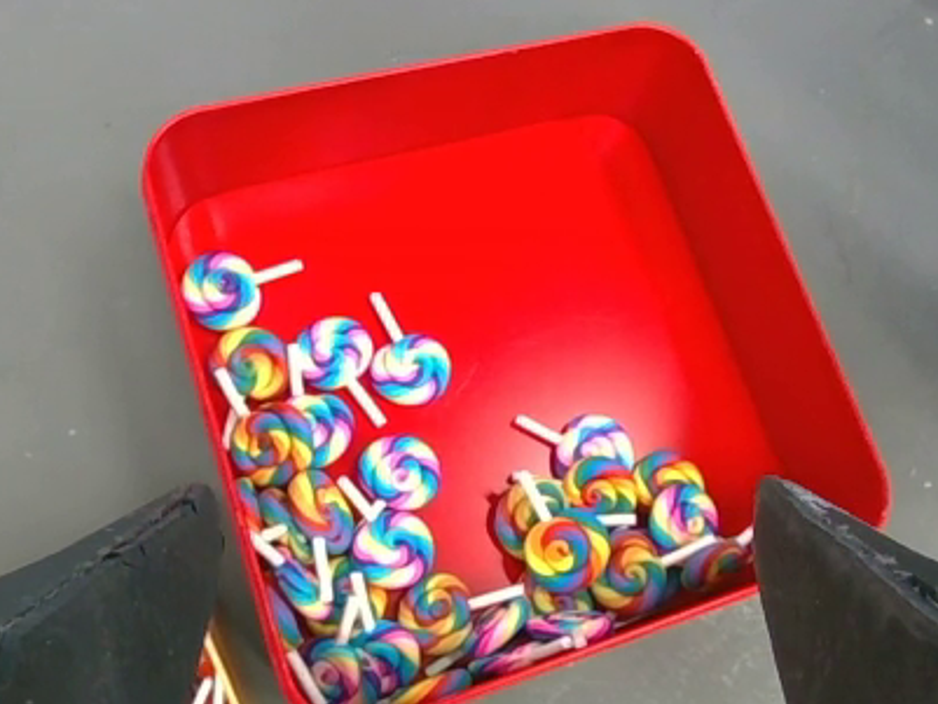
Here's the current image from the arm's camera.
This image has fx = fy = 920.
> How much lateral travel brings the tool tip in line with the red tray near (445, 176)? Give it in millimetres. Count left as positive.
+15
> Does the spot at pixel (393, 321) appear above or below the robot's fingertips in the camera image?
Above
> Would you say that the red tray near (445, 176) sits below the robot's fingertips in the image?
No
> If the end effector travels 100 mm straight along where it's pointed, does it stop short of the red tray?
Yes
